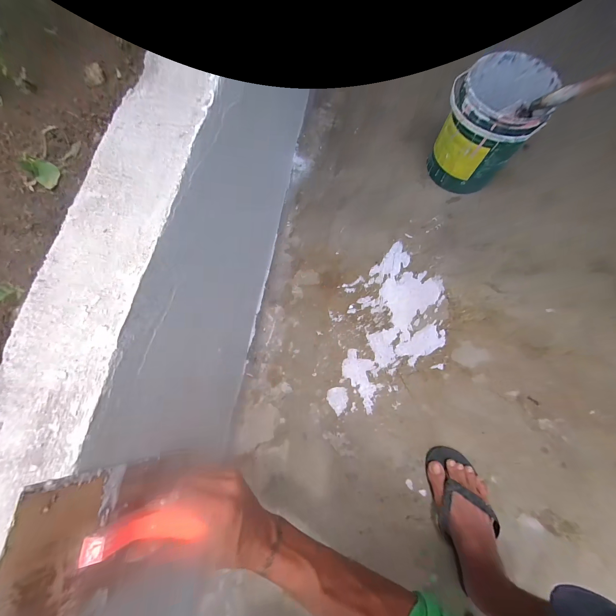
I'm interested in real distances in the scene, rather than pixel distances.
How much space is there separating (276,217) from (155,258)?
0.442m

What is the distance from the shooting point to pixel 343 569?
30.2 cm

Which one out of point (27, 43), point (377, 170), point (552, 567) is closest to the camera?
point (27, 43)

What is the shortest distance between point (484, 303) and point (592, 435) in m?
0.307

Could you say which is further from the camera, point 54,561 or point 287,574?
point 287,574

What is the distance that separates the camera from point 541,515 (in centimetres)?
50.7

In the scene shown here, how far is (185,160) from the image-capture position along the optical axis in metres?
0.281

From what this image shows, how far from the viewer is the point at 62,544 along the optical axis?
0.197 meters

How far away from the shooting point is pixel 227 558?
0.266 metres

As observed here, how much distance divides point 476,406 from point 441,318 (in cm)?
19.4

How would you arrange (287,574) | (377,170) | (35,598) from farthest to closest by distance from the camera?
1. (377,170)
2. (287,574)
3. (35,598)

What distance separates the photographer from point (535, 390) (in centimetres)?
58.1

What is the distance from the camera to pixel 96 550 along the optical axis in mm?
215

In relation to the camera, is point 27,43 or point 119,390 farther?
point 27,43

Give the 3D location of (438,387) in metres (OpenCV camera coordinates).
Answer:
(0.271, 0.165, 0.575)

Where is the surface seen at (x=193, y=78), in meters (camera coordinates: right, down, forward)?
(-0.128, -0.256, 0.311)

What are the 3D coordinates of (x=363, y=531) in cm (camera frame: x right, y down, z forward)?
(10.2, 41.2, 51.3)

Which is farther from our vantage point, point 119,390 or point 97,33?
point 97,33

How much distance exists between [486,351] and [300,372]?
0.404 m

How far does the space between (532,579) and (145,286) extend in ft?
2.508

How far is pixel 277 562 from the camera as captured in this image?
0.939 ft

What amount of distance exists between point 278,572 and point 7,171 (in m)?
0.535

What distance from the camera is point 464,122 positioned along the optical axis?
54.9 cm
